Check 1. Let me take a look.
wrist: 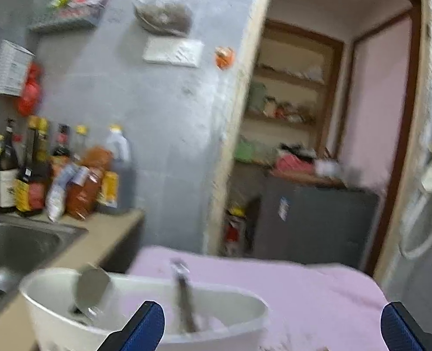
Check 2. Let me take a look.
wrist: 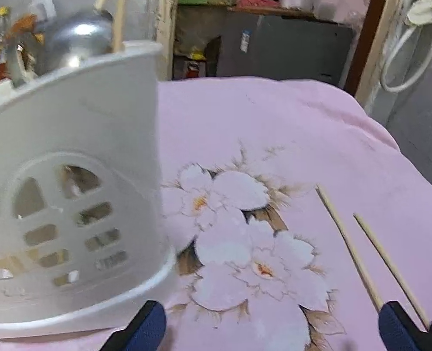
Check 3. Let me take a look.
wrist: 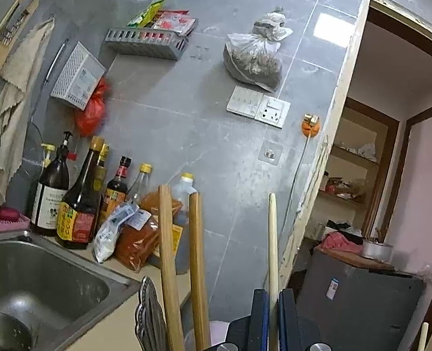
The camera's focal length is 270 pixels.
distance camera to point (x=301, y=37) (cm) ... 78.5
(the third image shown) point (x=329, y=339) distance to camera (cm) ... 97.8
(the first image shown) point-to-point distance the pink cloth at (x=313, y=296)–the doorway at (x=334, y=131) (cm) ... 180.9
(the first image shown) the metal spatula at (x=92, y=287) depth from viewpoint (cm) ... 18.1
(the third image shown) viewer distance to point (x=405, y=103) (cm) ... 187.4
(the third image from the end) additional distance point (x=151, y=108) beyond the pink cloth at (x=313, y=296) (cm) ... 38.4
